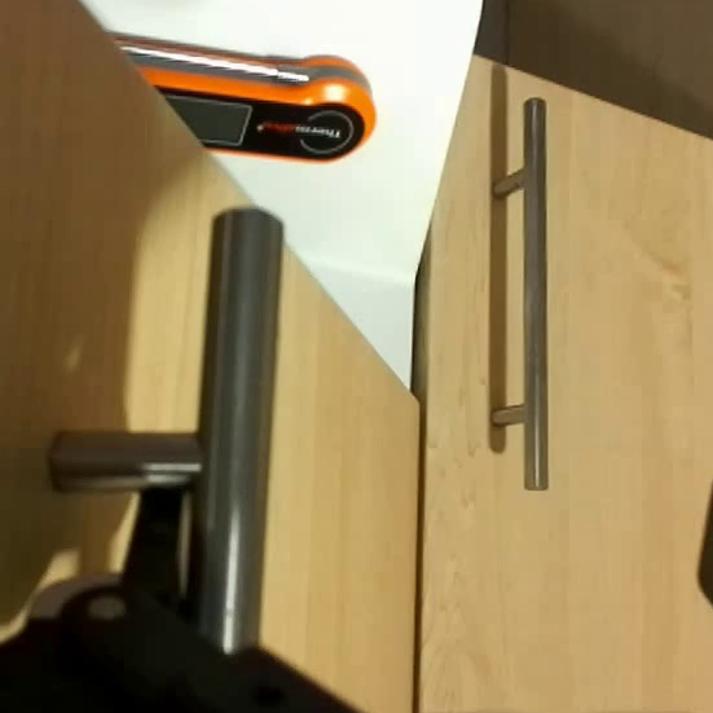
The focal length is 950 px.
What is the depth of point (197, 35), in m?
0.351
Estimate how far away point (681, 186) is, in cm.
59.3
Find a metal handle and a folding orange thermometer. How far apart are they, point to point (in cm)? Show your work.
Metal handle: pixel (531, 412), depth ≈ 47.4 cm
Folding orange thermometer: pixel (284, 108), depth ≈ 36.2 cm
Difference across the image ≈ 17.0 cm
Depth difference = 47.4 − 36.2 = 11.2 cm
Straight-line distance = √(difference across the image² + depth difference²) = √(17.0² + 11.2²) = 20.4 cm
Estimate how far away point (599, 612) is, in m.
0.514
